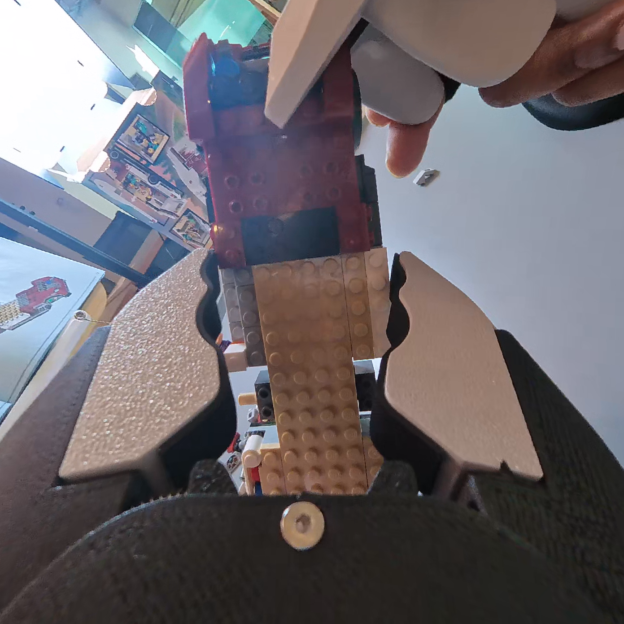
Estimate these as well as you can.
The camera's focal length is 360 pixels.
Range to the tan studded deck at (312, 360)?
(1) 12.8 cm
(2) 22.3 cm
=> 1
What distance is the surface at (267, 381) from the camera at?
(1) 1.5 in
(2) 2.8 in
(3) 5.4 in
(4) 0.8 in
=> 3
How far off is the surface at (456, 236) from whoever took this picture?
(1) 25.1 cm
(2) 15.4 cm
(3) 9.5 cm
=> 1
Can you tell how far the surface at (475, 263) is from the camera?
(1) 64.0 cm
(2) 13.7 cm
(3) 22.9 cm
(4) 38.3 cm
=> 3
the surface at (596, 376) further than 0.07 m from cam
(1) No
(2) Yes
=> 2
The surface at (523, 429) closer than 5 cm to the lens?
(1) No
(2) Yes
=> 1
